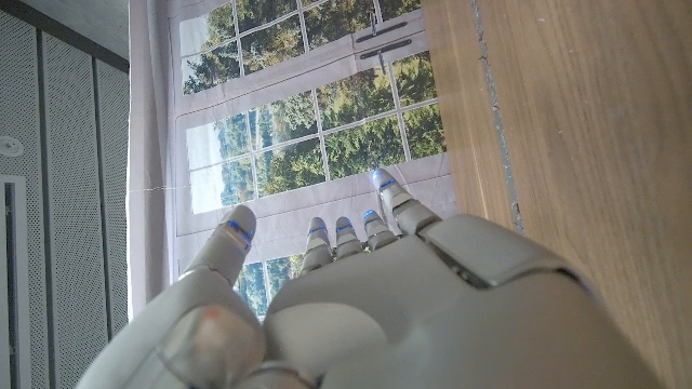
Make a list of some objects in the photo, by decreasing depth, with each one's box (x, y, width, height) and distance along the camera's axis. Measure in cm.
1. window print curtain: [128, 0, 320, 318], 65.0 cm
2. brown wooden panel: [424, 0, 90, 230], 37.9 cm

